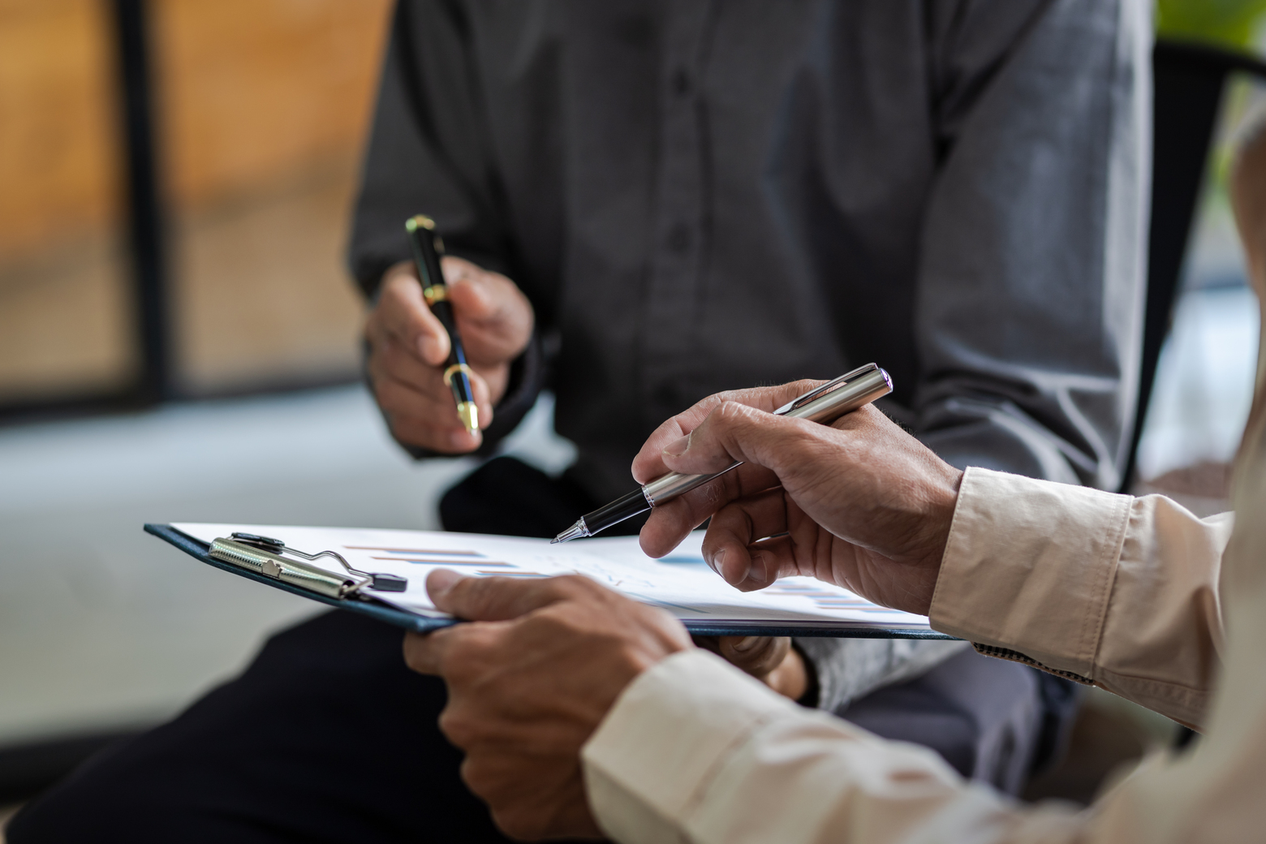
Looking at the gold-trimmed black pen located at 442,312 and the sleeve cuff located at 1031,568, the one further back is the gold-trimmed black pen.
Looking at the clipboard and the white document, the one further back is the white document.
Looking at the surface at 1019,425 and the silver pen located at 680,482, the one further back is the surface at 1019,425.
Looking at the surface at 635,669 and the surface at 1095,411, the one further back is the surface at 1095,411.
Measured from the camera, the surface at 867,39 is 70.7 cm away.
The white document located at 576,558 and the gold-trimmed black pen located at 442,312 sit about 17.1 cm from each other.
